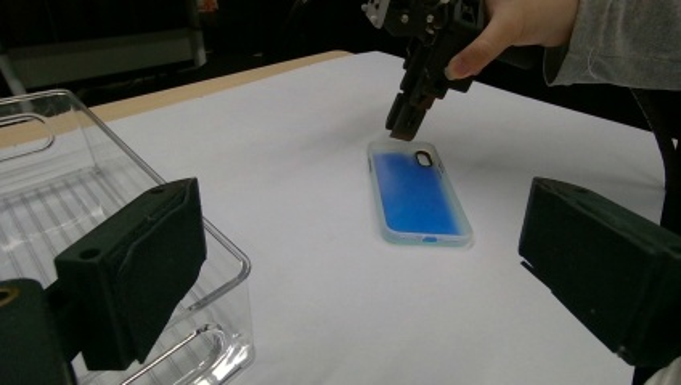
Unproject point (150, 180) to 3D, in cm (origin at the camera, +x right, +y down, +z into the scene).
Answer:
(-11.3, -0.7, 20.6)

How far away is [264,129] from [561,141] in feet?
1.23

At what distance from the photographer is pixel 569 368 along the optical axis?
0.673 ft

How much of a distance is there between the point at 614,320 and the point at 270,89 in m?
0.49

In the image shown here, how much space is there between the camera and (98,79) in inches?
69.89

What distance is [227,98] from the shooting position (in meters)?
0.46

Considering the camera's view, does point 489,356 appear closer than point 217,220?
Yes

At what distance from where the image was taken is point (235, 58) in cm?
119.4

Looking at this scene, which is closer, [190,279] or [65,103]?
[190,279]

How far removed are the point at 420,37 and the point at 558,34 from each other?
11.1 cm

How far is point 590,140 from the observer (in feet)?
1.51

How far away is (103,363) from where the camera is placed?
0.207 ft

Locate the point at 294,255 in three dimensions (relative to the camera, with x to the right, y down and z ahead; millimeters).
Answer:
(-33, 47, 257)

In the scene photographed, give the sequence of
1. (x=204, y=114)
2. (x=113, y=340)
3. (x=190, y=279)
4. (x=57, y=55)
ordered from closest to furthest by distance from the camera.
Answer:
(x=113, y=340) < (x=190, y=279) < (x=204, y=114) < (x=57, y=55)

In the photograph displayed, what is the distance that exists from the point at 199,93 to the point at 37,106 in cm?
24.8

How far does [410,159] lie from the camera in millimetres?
376

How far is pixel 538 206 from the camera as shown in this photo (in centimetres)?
8.6

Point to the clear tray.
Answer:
(71, 199)
